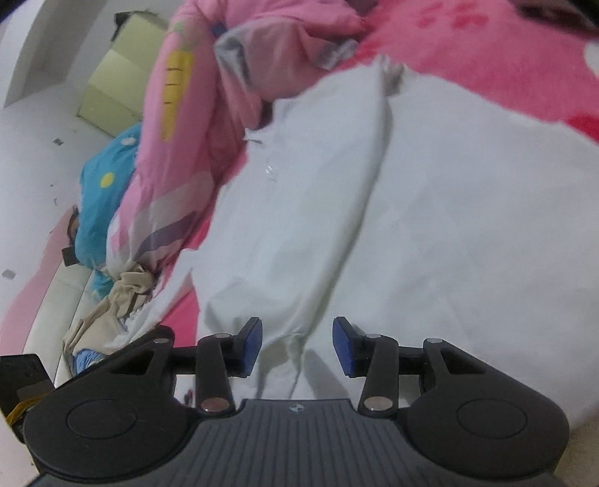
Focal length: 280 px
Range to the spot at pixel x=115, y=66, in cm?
Around 141.3 centimeters
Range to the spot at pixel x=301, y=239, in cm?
Around 23.1 centimeters
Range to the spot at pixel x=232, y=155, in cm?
Around 63.0 centimeters
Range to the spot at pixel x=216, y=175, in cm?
Around 63.4 centimeters
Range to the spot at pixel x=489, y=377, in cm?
Around 5.8 centimeters
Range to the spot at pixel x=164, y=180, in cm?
Around 51.7 centimeters
